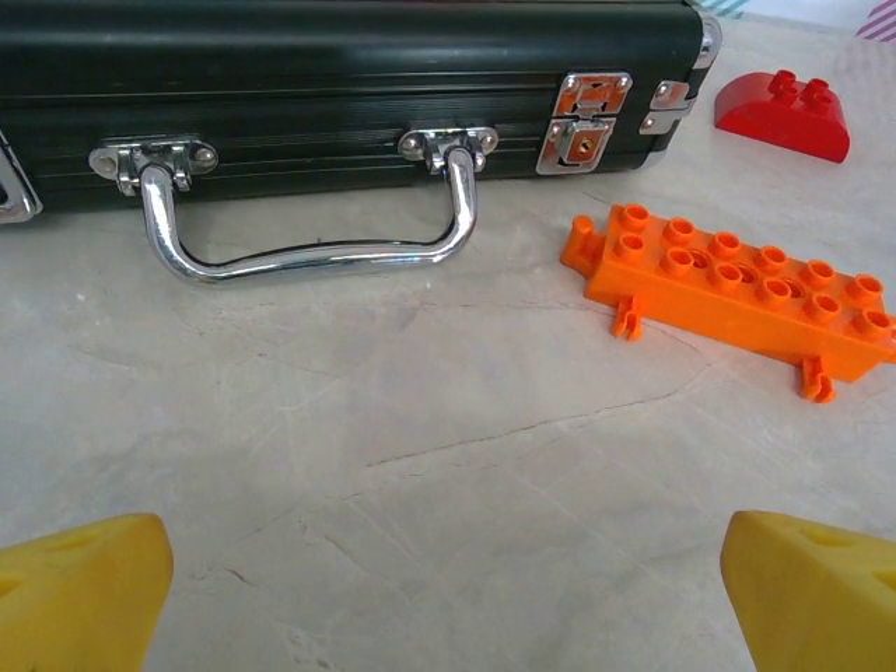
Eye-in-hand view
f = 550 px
What is the true 3D distance from the orange brick at column 735, row 286 to the black case at column 350, row 84? Measure in centimeters.
Answer: 13.8cm.
Determine whether the red block is wider than 7.4cm. True or false?
Answer: False.
Estimate the distance between the camera and the red block. Measure in centimeters.
Answer: 26.4cm.
